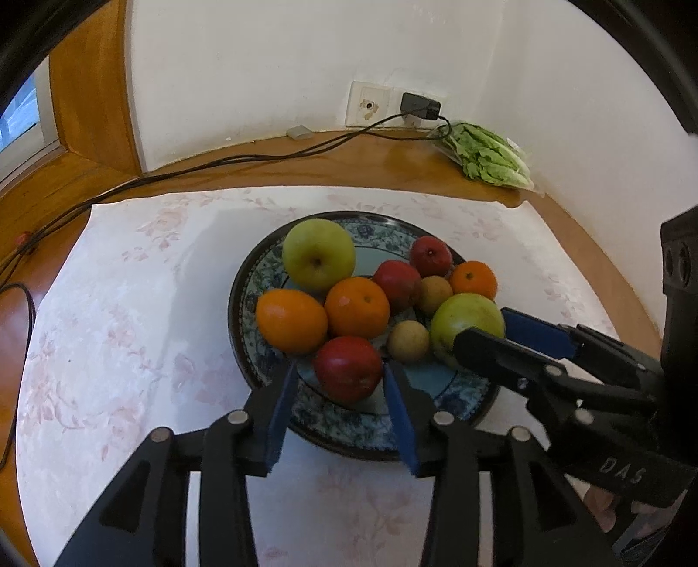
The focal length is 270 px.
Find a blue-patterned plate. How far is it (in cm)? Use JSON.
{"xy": [360, 432], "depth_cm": 11.7}
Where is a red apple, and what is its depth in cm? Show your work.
Position in the image: (347, 365)
Edge pixels: (330, 340), (368, 396)
Span in pixels = sqrt((368 - 330)^2 + (396 - 340)^2) = 68 px
True span ≈ 3.0 cm
Distance = focal length * true span / span in pixels = 270 * 3.0 / 68 = 11.9 cm
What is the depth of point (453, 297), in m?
0.140
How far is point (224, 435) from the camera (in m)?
0.065
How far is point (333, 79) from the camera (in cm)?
31.6
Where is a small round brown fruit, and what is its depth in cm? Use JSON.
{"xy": [408, 339], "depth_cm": 13.8}
